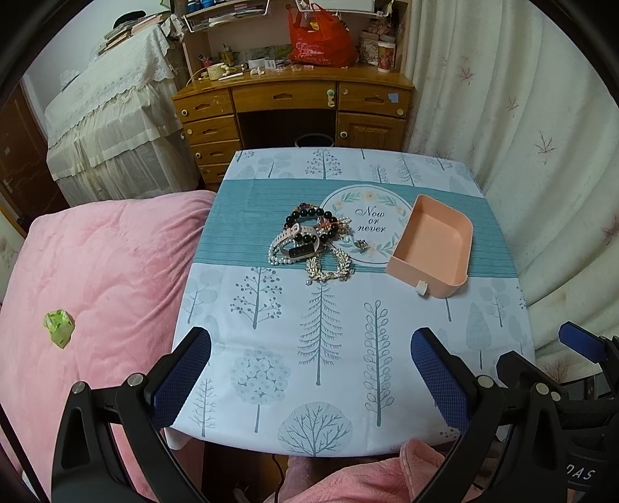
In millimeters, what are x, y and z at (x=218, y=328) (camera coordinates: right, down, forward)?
(-143, 103, 349)

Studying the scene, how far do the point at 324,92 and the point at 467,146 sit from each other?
647 mm

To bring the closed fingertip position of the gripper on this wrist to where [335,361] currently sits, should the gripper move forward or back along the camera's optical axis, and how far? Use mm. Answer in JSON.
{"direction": "forward", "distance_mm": 188}

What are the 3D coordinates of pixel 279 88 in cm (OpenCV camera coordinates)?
(-13.2, -78.2, 85.6)

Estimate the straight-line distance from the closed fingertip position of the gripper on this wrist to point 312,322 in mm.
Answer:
226

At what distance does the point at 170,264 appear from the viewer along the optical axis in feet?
1.898

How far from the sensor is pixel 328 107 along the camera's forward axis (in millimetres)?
926

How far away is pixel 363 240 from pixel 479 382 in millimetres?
355

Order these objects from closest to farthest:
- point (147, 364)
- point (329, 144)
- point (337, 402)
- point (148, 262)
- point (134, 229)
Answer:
point (337, 402) < point (147, 364) < point (148, 262) < point (134, 229) < point (329, 144)

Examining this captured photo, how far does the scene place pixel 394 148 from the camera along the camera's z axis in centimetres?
106.7

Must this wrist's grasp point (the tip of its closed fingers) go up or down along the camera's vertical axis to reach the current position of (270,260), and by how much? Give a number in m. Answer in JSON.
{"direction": "up", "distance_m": 0.039}

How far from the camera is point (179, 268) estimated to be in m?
0.585

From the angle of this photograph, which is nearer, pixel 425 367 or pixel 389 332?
pixel 425 367

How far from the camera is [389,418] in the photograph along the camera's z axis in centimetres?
26.8

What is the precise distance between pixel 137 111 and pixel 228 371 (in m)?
1.309

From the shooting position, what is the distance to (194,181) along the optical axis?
53.85 inches

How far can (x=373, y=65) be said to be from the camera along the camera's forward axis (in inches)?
37.14

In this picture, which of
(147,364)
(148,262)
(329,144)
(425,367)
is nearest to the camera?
(425,367)

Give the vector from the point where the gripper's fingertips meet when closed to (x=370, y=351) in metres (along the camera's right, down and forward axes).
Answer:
(0.089, 0.094, 0.191)

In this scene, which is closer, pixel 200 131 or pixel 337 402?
pixel 337 402

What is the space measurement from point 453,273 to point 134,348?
28.52 inches

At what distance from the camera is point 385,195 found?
47.9 cm

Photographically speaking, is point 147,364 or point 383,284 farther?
point 147,364

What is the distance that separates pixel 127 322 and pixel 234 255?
1.275ft

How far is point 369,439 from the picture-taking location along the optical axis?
0.835 feet

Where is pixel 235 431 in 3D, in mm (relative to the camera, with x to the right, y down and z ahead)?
(-105, 240, 266)

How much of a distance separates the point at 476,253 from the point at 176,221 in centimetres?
78.3
